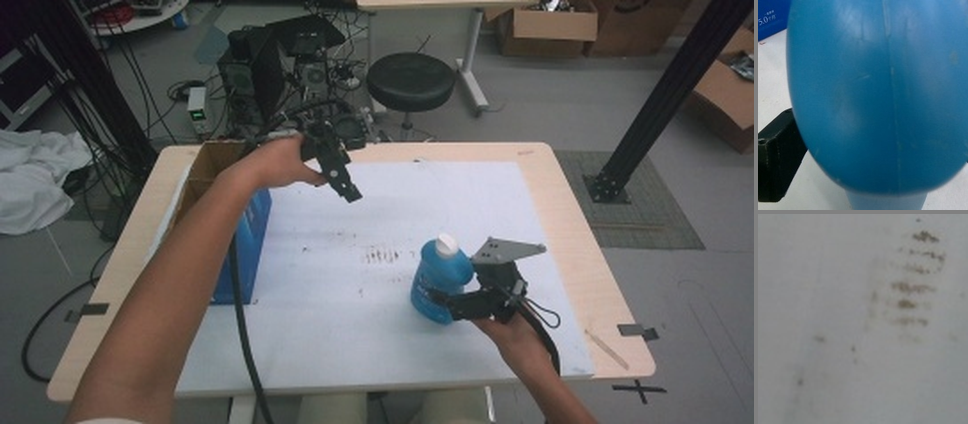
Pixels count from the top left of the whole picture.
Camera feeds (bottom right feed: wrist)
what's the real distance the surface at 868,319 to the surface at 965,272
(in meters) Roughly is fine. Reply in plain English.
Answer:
roughly 0.07 m
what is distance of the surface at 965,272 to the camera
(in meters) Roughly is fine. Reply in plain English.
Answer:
The depth is 0.28 m.
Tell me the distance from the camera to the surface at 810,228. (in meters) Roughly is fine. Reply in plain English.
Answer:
The surface at 810,228 sits about 0.28 m away.
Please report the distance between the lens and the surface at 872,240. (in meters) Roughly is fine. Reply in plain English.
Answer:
0.28 m from the camera.
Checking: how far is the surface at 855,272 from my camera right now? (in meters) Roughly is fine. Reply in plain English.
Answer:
Approximately 0.28 m.
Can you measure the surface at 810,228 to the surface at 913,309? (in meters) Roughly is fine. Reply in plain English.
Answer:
The distance is about 0.09 m.
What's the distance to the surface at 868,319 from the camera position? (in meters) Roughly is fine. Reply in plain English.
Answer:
It's about 0.28 m away.
